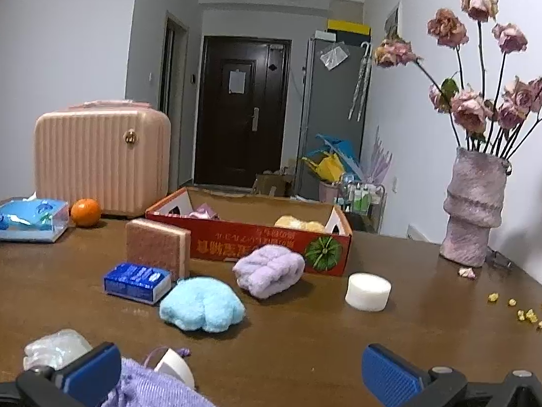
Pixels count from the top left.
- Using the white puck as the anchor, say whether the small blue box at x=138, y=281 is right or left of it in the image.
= left
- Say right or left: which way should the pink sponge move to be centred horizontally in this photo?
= right
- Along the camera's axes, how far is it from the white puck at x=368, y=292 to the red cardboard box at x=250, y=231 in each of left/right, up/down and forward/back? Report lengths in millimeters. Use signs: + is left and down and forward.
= +153, -85, +97
